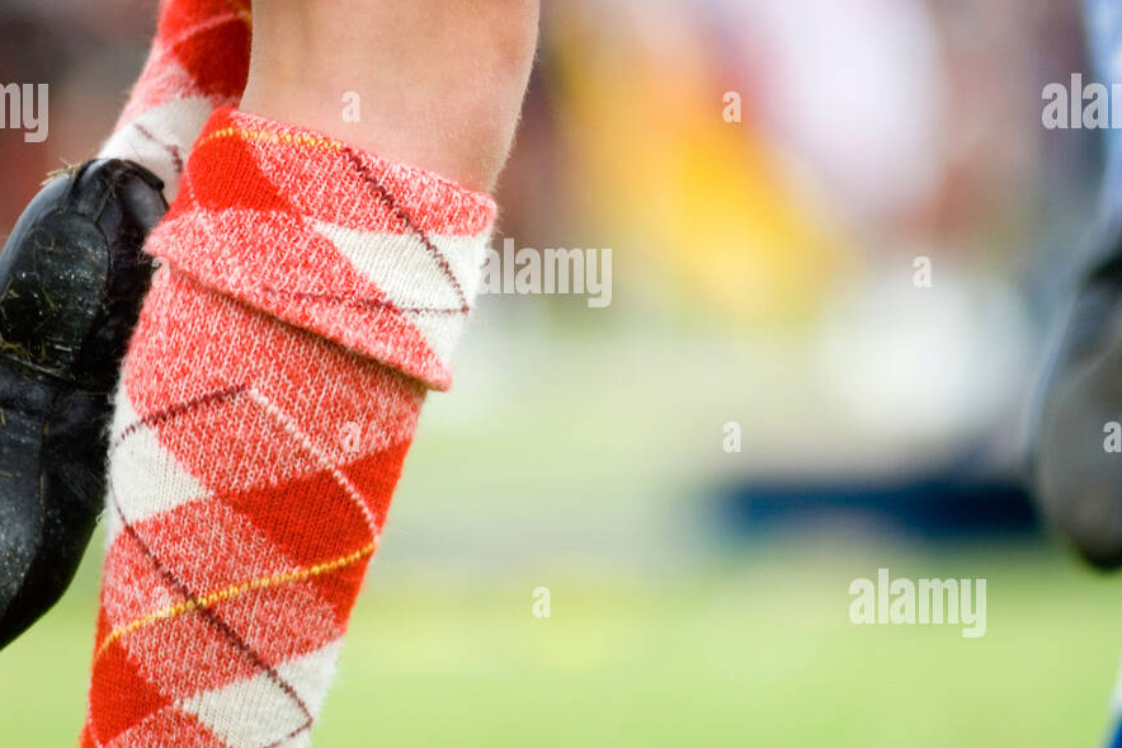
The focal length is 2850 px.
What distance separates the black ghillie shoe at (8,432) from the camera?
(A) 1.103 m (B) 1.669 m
A
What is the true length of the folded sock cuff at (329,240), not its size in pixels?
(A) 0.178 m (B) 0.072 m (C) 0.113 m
C
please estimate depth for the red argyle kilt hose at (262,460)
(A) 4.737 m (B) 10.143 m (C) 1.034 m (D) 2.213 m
C
